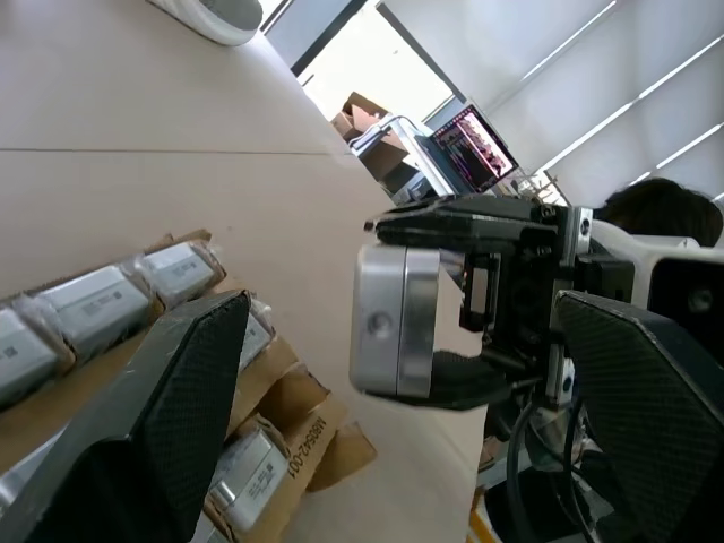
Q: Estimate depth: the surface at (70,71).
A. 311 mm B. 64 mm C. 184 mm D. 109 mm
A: A.
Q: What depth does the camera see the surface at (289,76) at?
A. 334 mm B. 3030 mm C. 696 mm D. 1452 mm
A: C.
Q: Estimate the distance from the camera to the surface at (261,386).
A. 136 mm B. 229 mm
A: B.
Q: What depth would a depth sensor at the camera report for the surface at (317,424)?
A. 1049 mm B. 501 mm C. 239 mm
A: C.
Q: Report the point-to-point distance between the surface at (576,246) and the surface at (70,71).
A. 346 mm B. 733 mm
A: A.
